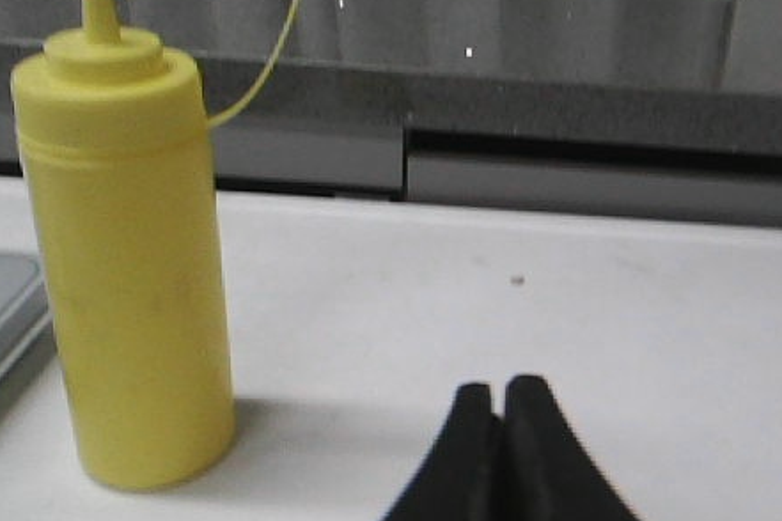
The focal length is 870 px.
distance from fingertips to the yellow squeeze bottle at (112, 126): 22 centimetres
